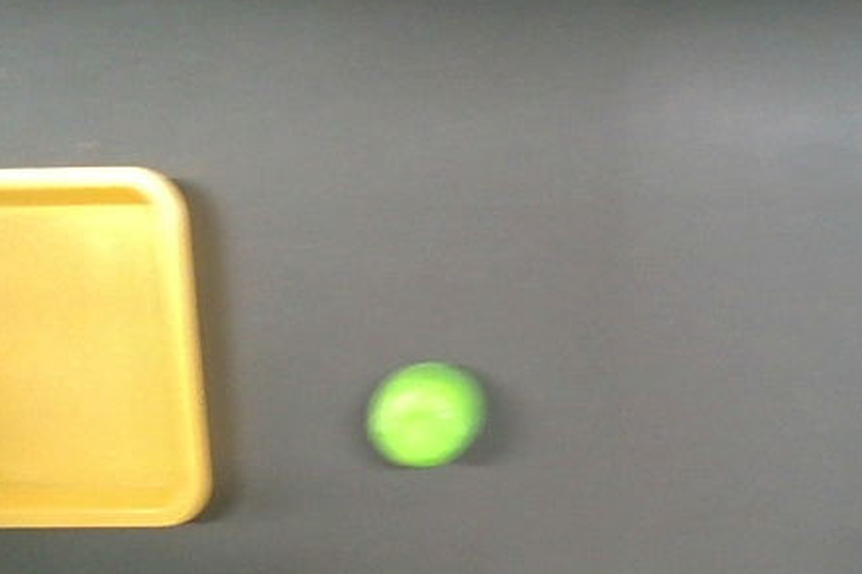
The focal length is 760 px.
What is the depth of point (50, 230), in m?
0.56
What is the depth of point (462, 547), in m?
0.60
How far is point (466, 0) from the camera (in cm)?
53.2
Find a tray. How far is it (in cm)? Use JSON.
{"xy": [44, 382], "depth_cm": 58.1}
